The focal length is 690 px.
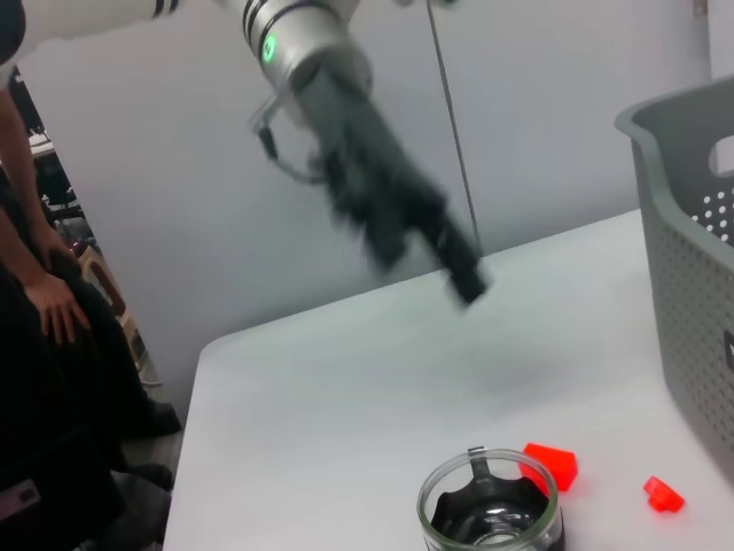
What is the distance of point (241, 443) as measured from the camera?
0.565 meters

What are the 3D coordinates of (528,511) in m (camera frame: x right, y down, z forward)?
(0.088, 0.132, 0.399)

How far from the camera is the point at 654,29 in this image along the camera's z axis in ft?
2.335

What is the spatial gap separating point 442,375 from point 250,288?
0.286m

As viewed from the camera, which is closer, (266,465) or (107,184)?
(266,465)

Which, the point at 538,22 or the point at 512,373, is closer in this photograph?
the point at 512,373

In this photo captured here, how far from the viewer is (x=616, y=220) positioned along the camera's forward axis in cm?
75.4

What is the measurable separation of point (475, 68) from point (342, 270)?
0.258m

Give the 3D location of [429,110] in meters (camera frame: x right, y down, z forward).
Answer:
(0.058, -0.177, 0.734)

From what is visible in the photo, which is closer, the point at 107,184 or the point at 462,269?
the point at 462,269

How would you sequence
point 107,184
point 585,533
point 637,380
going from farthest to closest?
1. point 107,184
2. point 637,380
3. point 585,533

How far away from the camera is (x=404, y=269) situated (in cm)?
79.1

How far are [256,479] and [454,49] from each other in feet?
1.514

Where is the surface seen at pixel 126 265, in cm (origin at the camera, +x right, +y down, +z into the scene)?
(-26.5, -1.4, 74.9)

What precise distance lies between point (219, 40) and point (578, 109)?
37.7 cm

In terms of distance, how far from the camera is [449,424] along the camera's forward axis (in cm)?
51.5

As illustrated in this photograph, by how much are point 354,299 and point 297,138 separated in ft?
0.593

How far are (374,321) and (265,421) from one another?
162 millimetres

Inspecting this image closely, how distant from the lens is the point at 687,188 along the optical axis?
457mm

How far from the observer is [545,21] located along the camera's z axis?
70.7 cm

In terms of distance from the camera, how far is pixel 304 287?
78.2cm

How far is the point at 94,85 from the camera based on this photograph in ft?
2.233

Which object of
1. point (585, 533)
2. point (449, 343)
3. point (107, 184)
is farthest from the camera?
point (107, 184)
